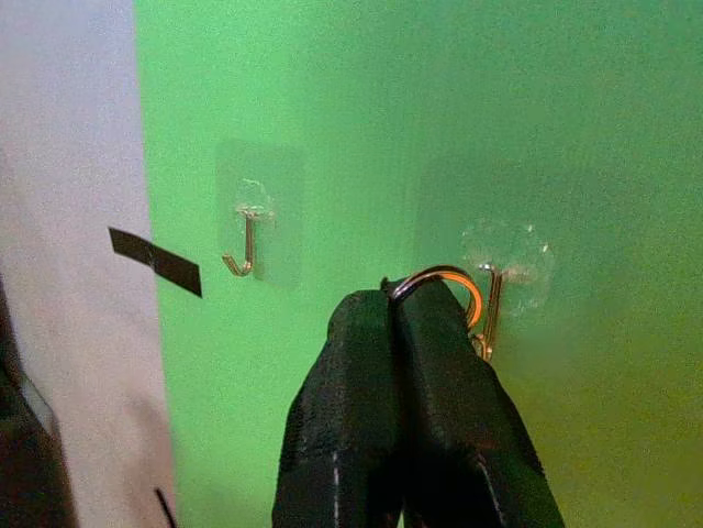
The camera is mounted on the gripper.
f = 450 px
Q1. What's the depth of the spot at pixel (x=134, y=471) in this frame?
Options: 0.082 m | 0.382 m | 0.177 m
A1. 0.382 m

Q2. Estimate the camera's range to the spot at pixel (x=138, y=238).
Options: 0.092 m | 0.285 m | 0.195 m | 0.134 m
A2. 0.285 m

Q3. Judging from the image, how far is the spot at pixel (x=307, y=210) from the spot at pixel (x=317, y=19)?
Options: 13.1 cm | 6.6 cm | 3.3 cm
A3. 6.6 cm

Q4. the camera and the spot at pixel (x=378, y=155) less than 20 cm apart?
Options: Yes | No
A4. Yes

